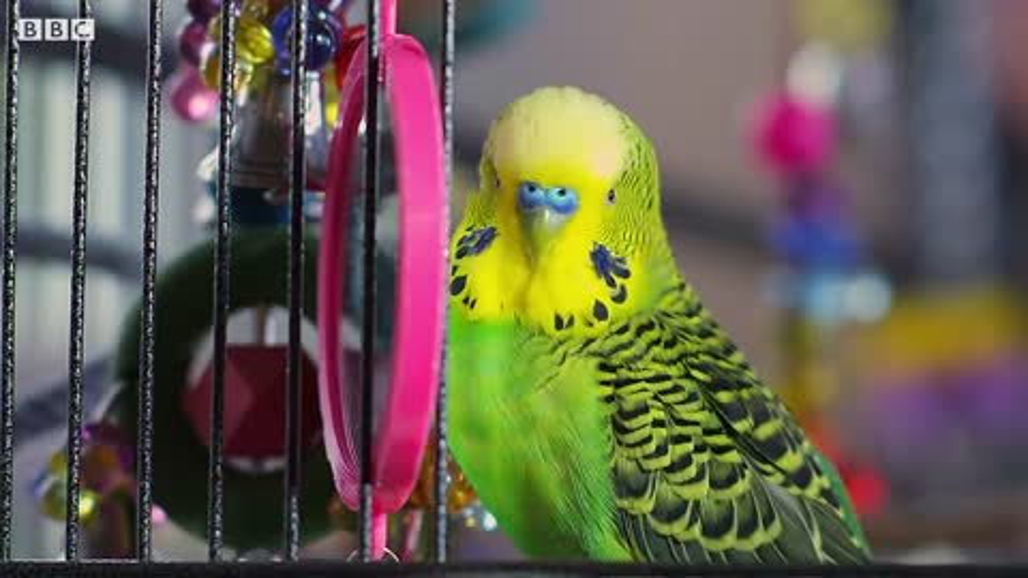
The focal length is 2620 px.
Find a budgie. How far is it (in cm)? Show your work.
Position in the image: (615, 367)
Endpoints: (487, 140), (722, 559)
Size in the image = √((722 − 487)² + (559 − 140)²) = 480 px
Actual size ≈ 8.5 cm
Depth = focal length × actual size ÷ size in the image = 2620 × 8.5 ÷ 480 = 46.4 cm
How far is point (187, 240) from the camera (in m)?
0.515
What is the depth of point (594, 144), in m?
0.465
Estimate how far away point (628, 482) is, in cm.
46.0
